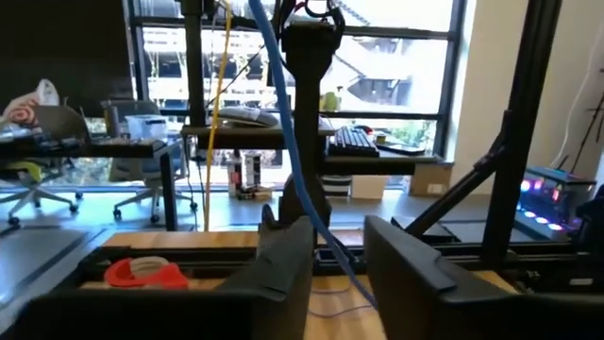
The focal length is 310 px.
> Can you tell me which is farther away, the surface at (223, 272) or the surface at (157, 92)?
surface at (157, 92)
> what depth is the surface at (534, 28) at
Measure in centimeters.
46.5
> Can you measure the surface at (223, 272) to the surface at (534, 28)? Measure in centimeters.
64.8
